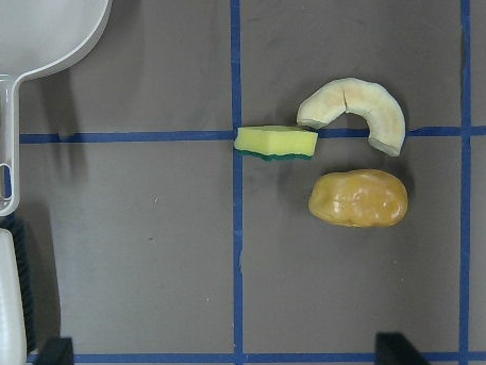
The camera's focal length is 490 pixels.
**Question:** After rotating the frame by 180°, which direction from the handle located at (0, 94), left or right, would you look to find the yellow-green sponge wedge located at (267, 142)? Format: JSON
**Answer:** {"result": "left"}

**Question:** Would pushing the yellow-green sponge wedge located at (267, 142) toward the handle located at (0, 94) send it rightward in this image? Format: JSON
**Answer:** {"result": "no"}

